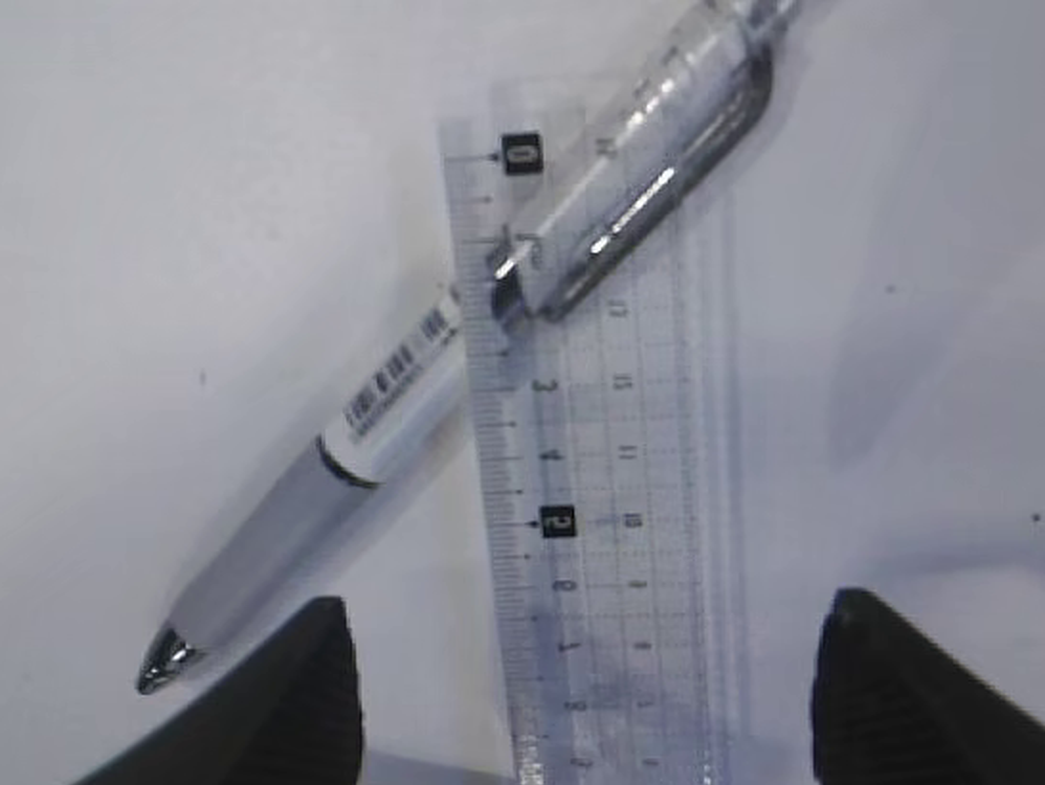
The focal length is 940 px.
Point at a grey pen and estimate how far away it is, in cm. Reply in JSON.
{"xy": [703, 90], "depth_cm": 11.8}
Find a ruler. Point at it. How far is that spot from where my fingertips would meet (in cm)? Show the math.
Where the fingertips would meet: at (580, 619), depth ≈ 12.1 cm
Ruler: at (582, 397), depth ≈ 13.2 cm
Ahead = object depth - fingertip depth = 13.2 - 12.1 = 1.1 cm
Right of the fingertips ≈ 0.0 cm
Down from the fingertips ≈ -2.9 cm
Total distance = √(ahead² + right² + down²) = √(1.1² + 0.0² + (-2.9)²) = 3.1 cm
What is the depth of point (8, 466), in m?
0.150
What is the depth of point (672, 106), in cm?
11.8
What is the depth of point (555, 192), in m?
0.121
